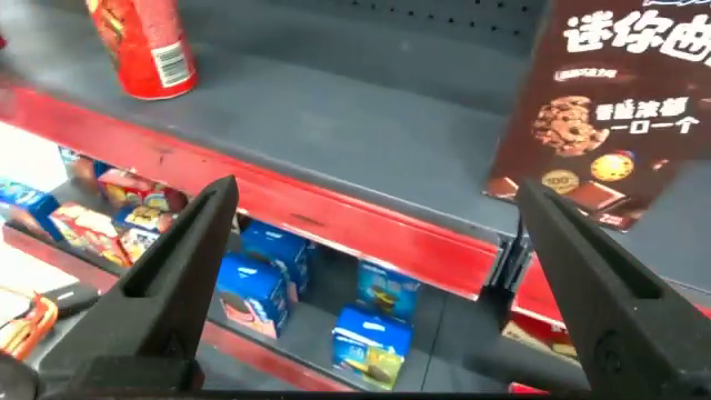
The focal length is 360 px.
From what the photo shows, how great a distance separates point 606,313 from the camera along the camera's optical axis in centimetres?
7.9

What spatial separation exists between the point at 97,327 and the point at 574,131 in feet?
0.708

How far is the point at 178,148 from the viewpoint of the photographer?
28.2cm

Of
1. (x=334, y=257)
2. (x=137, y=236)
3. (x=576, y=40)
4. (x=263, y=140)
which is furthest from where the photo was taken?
(x=334, y=257)

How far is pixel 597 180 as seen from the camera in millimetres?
205

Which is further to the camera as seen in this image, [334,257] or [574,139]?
[334,257]

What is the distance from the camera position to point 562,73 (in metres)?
0.177

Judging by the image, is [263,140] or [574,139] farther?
[263,140]

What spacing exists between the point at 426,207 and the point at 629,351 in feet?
0.544

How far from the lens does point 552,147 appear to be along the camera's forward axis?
203 millimetres

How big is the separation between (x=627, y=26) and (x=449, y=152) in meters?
0.136

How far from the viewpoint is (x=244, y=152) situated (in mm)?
274

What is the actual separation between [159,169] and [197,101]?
6.8cm

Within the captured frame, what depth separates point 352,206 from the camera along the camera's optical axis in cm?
24.5

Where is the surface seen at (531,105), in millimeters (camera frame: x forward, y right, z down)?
(192, 94, -50)

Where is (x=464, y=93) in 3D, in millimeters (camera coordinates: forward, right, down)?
(342, 104, -99)

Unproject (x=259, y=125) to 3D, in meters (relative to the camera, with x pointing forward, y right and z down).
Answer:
(0.298, -0.078, -0.061)

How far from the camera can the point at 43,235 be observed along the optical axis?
75.3 cm

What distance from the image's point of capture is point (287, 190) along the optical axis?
0.260 metres

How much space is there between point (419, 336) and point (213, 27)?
1.843 feet

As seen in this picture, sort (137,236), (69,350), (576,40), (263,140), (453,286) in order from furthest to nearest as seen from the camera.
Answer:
(137,236) > (263,140) > (453,286) > (576,40) > (69,350)

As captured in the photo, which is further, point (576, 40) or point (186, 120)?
point (186, 120)

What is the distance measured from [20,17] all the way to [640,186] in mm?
624
